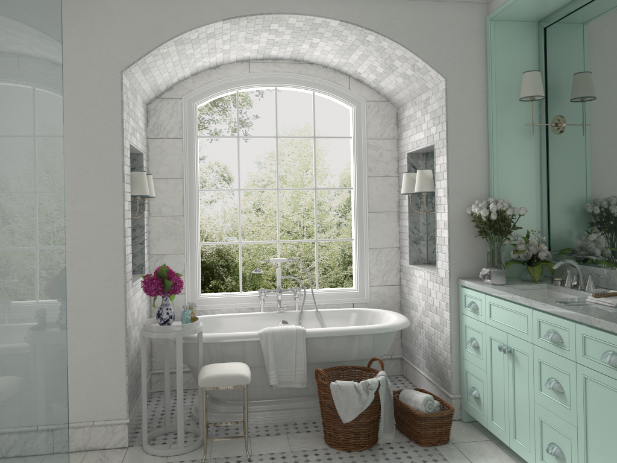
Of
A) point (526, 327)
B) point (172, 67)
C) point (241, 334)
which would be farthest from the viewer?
point (172, 67)

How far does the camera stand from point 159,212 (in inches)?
201

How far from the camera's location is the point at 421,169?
15.2 ft

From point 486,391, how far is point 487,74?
2.47 metres

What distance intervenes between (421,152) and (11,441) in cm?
409

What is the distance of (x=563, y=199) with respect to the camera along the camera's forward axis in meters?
4.09

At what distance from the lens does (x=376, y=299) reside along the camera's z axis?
5441mm

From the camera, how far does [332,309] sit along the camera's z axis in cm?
510

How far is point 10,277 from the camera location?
2.01 meters

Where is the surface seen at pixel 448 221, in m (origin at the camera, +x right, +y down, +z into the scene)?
(1.13, 0.10, 4.29)

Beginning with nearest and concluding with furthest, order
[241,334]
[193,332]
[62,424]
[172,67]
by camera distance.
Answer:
[62,424] < [193,332] < [241,334] < [172,67]

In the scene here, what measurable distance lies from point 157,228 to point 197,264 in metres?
0.52

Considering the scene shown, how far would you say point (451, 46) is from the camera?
14.1ft

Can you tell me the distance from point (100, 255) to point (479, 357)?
9.46 feet

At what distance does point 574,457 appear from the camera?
288 cm

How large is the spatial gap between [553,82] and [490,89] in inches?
18.6

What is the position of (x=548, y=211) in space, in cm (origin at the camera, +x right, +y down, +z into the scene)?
(192, 2, 428)

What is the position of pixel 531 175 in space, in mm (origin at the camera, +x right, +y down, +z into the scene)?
(1810, -275, 4341)

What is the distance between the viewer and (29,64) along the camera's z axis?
224cm

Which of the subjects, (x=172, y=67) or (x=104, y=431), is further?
(x=172, y=67)

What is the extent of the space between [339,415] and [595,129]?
105 inches

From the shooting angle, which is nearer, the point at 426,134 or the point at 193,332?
the point at 193,332

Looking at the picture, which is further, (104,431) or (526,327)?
(104,431)
